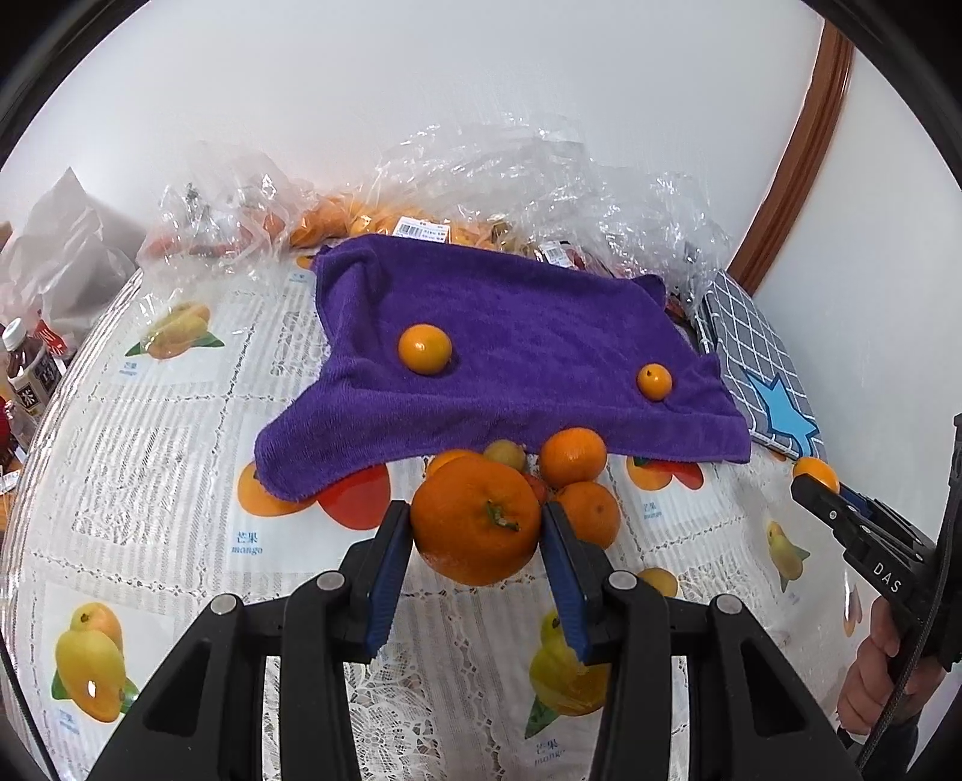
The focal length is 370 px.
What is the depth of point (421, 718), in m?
0.12
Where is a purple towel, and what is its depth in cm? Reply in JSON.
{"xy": [511, 337], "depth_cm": 30.5}
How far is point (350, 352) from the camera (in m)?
0.20
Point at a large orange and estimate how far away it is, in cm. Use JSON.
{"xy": [475, 520], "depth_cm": 9.9}
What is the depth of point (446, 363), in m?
0.24
